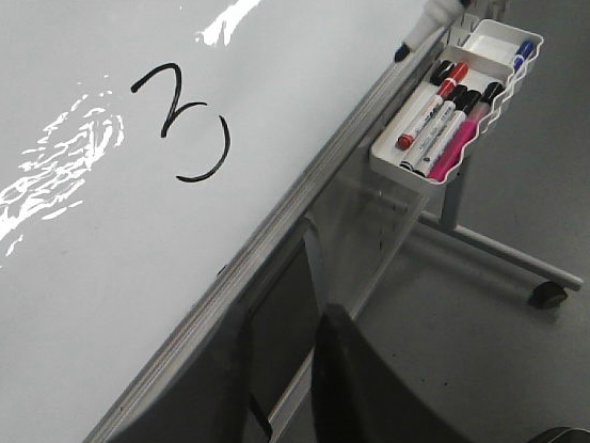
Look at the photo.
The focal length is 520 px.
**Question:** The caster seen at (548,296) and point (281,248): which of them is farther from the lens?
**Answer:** the caster seen at (548,296)

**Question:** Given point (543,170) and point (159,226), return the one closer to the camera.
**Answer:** point (159,226)

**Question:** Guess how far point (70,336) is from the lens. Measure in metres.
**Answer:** ~0.277 metres

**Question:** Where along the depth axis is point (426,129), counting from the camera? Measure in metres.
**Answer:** ~0.578 metres

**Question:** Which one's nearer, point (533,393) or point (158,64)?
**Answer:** point (158,64)

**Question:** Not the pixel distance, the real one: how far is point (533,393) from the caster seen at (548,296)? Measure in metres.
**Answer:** ~0.203 metres

